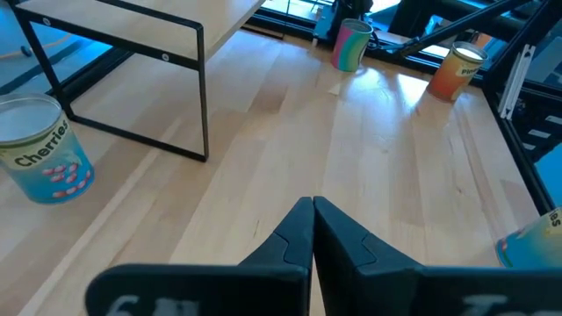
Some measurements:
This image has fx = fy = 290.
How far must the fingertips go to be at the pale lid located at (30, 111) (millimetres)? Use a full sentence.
From the end effector fingertips to the pale lid located at (30, 111) it is 303 millimetres.

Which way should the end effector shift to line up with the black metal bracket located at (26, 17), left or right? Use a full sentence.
The black metal bracket located at (26, 17) is positioned to the gripper's left.

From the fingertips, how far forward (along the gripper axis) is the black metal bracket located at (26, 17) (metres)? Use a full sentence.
Along where the gripper points, the separation between its tips and the black metal bracket located at (26, 17) is 0.224 metres.

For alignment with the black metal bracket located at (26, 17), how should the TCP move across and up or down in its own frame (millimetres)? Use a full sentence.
To line the gripper up with the black metal bracket located at (26, 17) in its own frame, it should move 273 millimetres left and 95 millimetres up.

